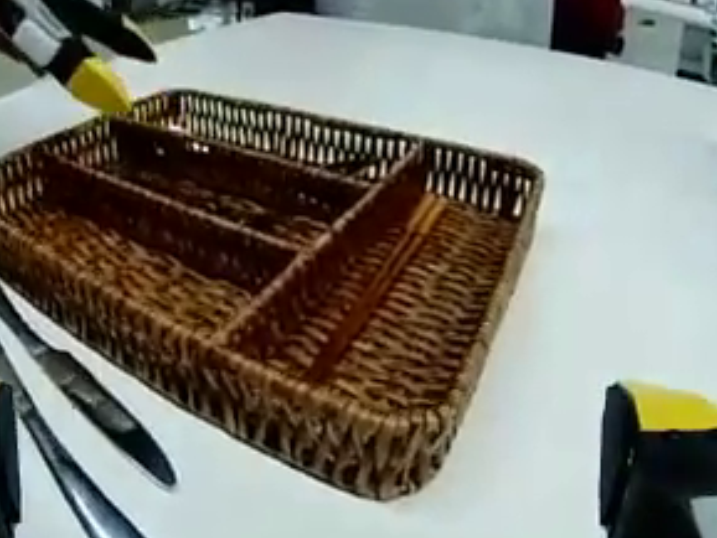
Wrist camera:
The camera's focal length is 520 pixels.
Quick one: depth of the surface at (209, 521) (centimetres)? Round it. 19 cm
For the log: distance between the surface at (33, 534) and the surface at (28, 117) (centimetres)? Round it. 53 cm
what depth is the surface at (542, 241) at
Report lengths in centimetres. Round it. 37 cm
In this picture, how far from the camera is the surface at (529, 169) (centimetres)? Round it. 35 cm
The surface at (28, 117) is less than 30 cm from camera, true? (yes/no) No
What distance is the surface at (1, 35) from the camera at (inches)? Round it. 11 in
